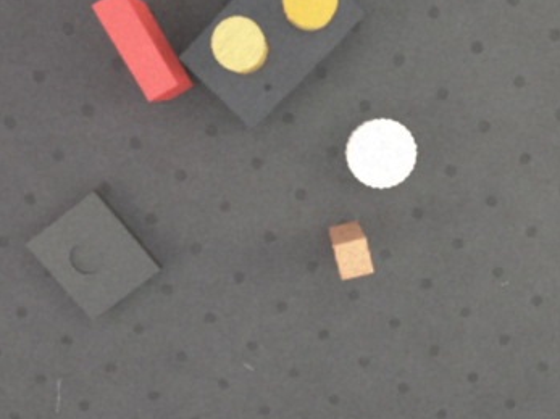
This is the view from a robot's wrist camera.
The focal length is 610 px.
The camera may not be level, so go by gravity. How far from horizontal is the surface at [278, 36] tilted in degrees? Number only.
0
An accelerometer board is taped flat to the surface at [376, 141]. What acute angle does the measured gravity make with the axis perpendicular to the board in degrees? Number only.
0
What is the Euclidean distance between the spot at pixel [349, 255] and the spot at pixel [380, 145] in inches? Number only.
3.5
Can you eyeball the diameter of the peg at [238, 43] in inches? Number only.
1.3
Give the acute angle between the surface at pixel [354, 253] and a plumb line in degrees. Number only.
90
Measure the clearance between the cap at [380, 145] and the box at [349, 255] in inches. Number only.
1.3
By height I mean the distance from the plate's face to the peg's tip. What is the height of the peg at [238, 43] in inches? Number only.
1.9
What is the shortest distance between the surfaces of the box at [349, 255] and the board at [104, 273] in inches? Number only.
5.5
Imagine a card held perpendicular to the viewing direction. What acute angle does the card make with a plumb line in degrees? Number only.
79
